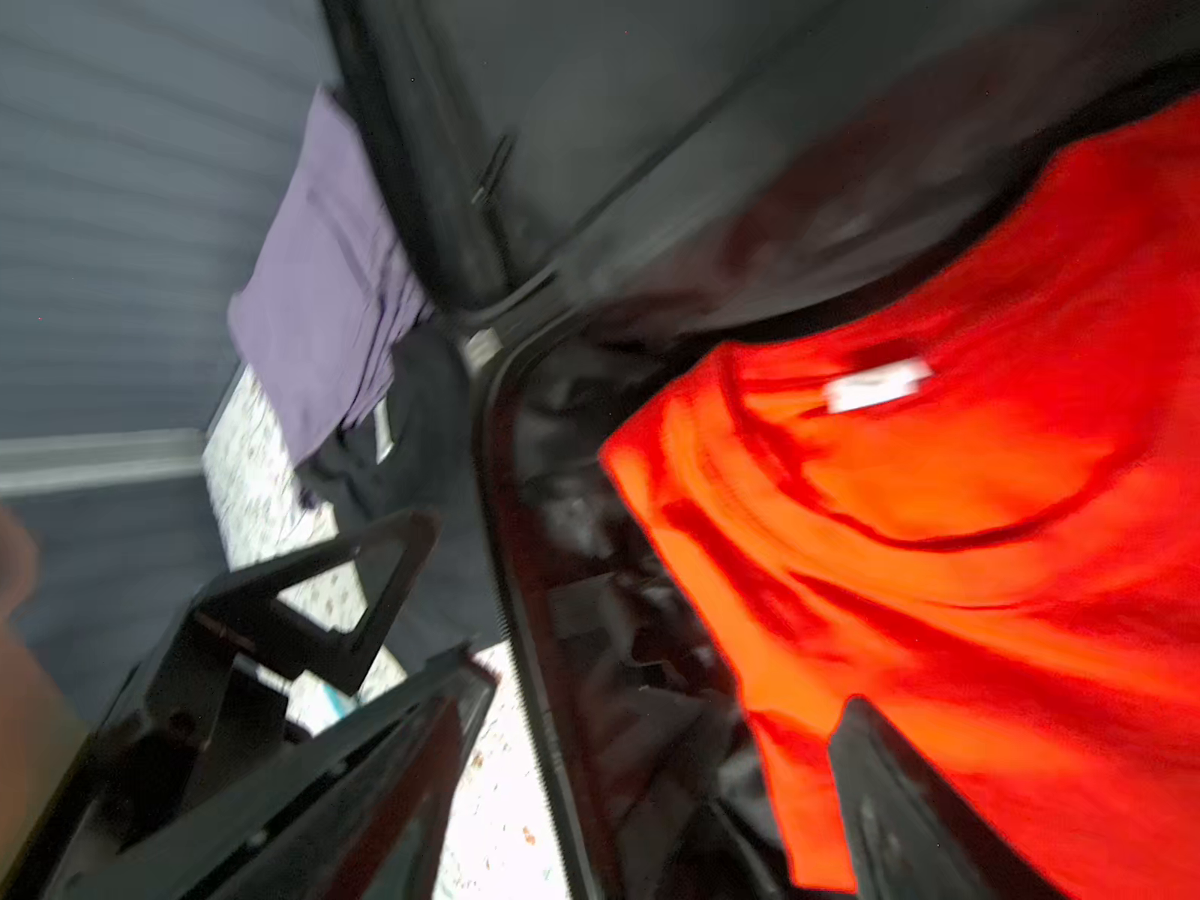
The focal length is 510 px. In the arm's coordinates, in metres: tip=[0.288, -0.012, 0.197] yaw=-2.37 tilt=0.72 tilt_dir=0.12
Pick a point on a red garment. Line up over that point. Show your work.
Red garment: at (1075, 551)
Going straight down, the gripper lands at: (828, 558)
Error right in the image: about 0.075 m
Error up in the image: about 0.013 m
Image right, in the arm's axes = (cos(yaw), sin(yaw)) = (cos(-2.37), sin(-2.37)) = (-0.717, -0.697)
Image up, in the arm's axes = (-sin(yaw), cos(yaw)) = (0.697, -0.717)
Move = error right * image right + error up * image up = 0.075 * (-0.717, -0.697) + 0.013 * (0.697, -0.717) = (-0.045, -0.062) m
Goal = tip + move = (0.288, -0.012) + (-0.045, -0.062) = (0.243, -0.074) m
Distance to move = sqrt((-0.045)^2 + (-0.062)^2) = 0.077 m
Lined up to begin with (within 0.02 m)? 0.077 >= 0.02, so no
